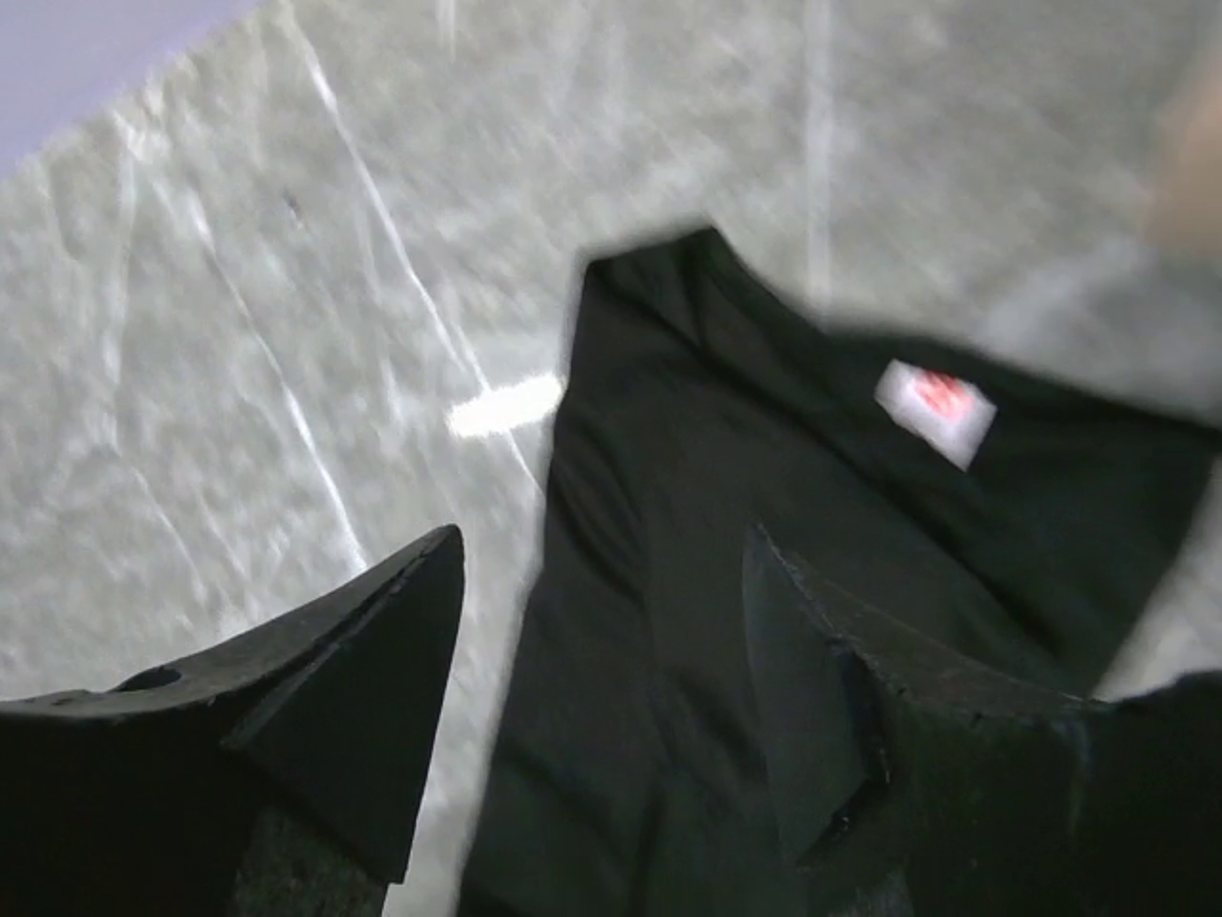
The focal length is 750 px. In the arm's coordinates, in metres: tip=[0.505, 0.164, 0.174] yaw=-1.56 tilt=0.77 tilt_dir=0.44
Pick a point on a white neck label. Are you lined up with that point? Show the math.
White neck label: pixel (944, 409)
Where the gripper would land if lowered vertically: (766, 430)
Error right in the picture ≈ 0.063 m
Error up in the picture ≈ 0.011 m
Picture right, in the arm's axes = (cos(yaw), sin(yaw)) = (cos(-1.56), sin(-1.56)) = (0.011, -1.000)
Picture up, in the arm's axes = (-sin(yaw), cos(yaw)) = (1.000, 0.011)
Move = error right × picture right + error up × picture up = 0.063 × (0.011, -1.000) + 0.011 × (1.000, 0.011) = (0.012, -0.063) m
Target = tip + move = (0.505, 0.164) + (0.012, -0.063) = (0.517, 0.101) m
Length of the move = √(0.012² + (-0.063)²) = 0.064 m
Lined up (within 0.02 m)? 0.064 ≥ 0.02, so no
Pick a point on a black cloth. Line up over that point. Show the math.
Black cloth: pixel (715, 415)
Where the gripper would land if lowered vertically: (766, 430)
Error right in the picture ≈ -0.020 m
Error up in the picture ≈ 0.005 m
Picture right, in the arm's axes = (cos(yaw), sin(yaw)) = (cos(-1.56), sin(-1.56)) = (0.011, -1.000)
Picture up, in the arm's axes = (-sin(yaw), cos(yaw)) = (1.000, 0.011)
Move = error right × picture right + error up × picture up = -0.020 × (0.011, -1.000) + 0.005 × (1.000, 0.011) = (0.005, 0.020) m
Target = tip + move = (0.505, 0.164) + (0.005, 0.020) = (0.510, 0.184) m
Length of the move = √(0.005² + 0.020²) = 0.021 m
Lined up before moving (within 0.02 m)? 0.021 ≥ 0.02, so no
